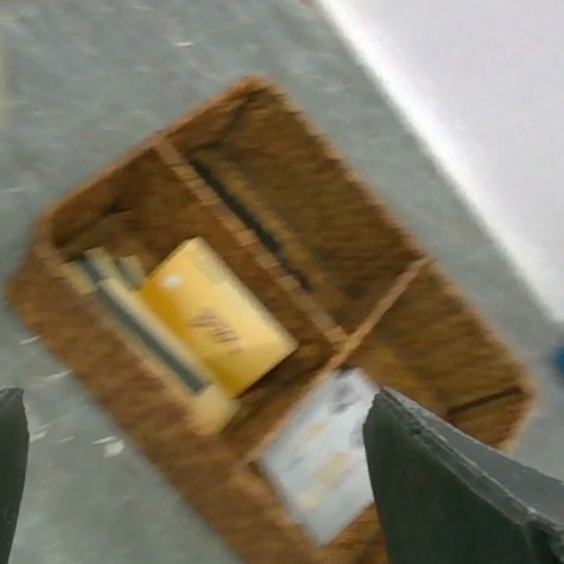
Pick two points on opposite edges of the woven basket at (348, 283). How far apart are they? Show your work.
Actual size ≈ 20.4 cm
Opposite edges: (161, 470), (415, 241)
Size in pixels = √((415 − 161)² + (470 − 241)²) = 342 px
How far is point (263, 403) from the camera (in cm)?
39.1
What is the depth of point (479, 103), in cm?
54.9
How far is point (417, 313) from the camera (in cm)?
44.2
